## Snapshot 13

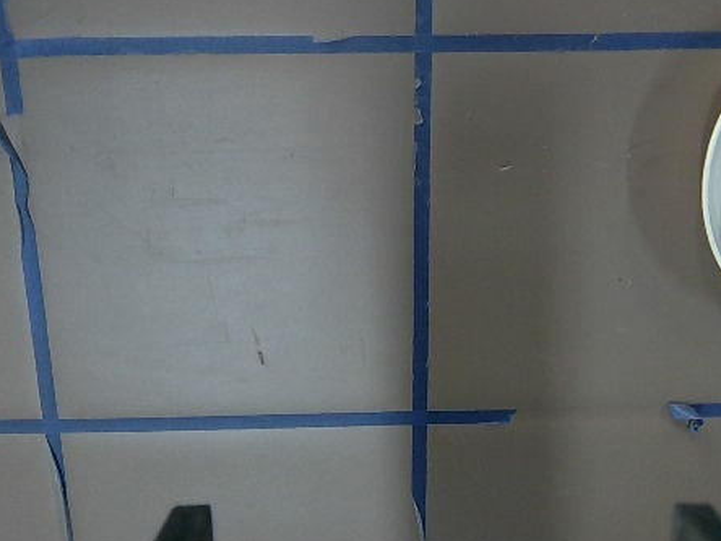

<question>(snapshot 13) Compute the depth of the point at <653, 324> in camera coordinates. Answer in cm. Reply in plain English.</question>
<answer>Maybe 48.3cm.</answer>
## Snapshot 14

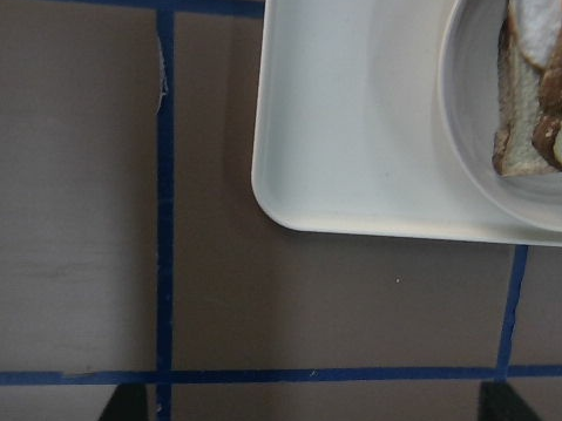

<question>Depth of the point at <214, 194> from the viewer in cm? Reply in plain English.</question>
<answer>It's 34.0cm away.</answer>
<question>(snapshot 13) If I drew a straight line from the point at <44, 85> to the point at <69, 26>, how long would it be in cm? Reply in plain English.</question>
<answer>Looks like 3.7cm.</answer>
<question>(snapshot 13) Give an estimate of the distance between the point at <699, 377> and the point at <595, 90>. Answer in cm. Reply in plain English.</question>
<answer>I get 20.3cm.</answer>
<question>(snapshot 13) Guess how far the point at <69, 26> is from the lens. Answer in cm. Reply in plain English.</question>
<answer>That's 43.3cm.</answer>
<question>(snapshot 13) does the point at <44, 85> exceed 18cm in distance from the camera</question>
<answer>Yes</answer>
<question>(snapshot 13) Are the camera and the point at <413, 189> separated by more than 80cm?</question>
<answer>No</answer>
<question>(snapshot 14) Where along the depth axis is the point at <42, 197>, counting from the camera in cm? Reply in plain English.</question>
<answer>The camera is 32.4cm from the point at <42, 197>.</answer>
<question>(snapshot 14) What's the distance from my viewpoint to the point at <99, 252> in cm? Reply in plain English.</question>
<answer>The depth is 33.7cm.</answer>
